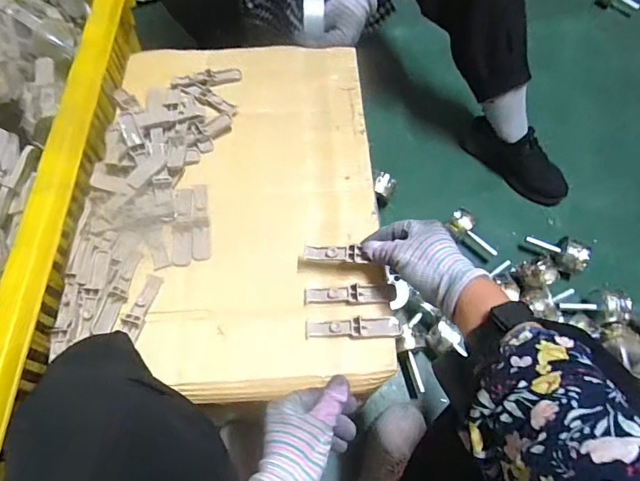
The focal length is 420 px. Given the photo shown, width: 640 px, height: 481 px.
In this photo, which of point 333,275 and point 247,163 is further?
point 247,163

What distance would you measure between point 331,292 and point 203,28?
638mm

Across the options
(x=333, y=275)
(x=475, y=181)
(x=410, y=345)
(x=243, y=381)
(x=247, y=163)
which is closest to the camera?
(x=243, y=381)

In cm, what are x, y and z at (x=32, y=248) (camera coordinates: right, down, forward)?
(-25.3, 0.7, 36.9)

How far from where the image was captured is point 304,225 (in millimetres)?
509

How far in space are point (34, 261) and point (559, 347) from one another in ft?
1.41

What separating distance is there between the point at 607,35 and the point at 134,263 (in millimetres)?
1284

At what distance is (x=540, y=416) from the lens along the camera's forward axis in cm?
27.9

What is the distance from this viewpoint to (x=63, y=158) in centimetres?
41.4

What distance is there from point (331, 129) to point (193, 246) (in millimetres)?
246

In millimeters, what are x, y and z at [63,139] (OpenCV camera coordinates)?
(-260, -103, 424)

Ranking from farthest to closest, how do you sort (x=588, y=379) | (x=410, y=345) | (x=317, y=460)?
1. (x=410, y=345)
2. (x=317, y=460)
3. (x=588, y=379)

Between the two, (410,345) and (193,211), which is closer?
(193,211)

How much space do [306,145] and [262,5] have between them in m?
0.45

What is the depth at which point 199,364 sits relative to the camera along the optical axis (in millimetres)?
427

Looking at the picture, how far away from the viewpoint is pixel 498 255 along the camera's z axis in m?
0.80

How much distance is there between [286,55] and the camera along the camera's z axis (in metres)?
0.64

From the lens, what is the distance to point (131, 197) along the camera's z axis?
494 millimetres

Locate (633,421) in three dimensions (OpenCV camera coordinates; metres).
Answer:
(0.193, 0.112, 0.258)

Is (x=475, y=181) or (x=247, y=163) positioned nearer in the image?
(x=247, y=163)

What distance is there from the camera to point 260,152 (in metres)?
0.56

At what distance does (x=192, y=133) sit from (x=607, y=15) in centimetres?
118.3

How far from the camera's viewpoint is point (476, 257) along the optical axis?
0.80 meters
